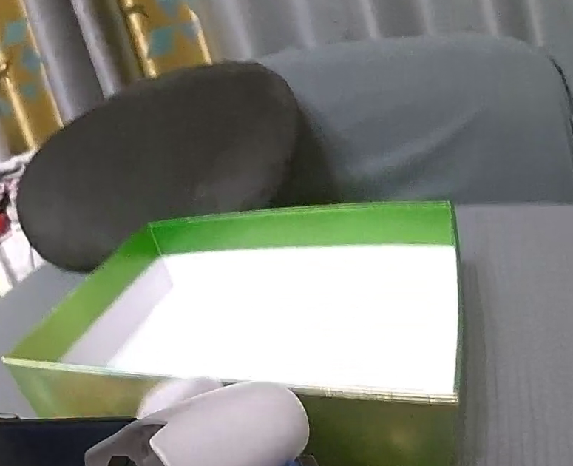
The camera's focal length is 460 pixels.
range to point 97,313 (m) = 0.324
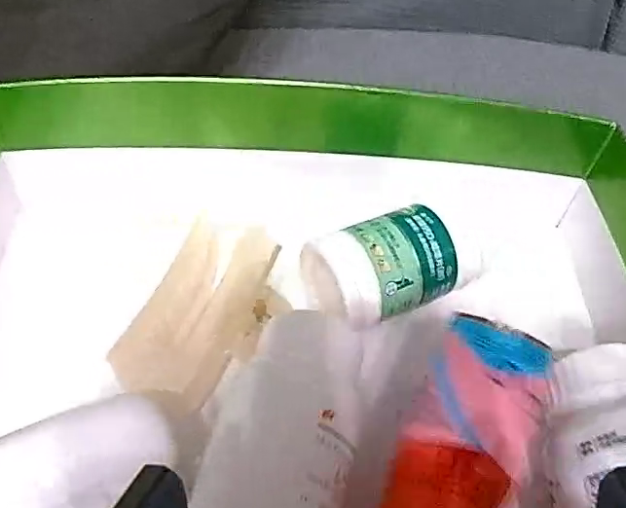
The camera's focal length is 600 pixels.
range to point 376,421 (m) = 0.204
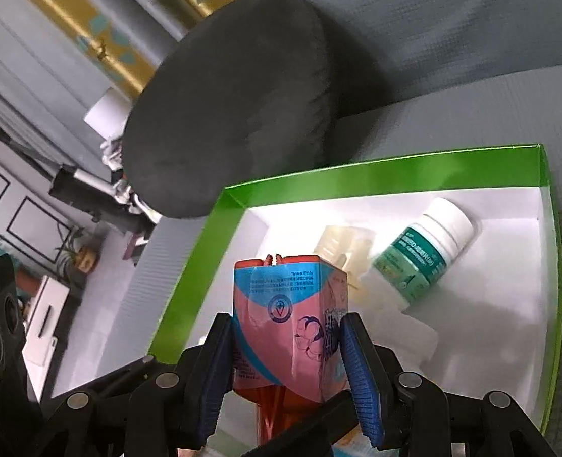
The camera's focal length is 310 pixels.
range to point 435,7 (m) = 0.265
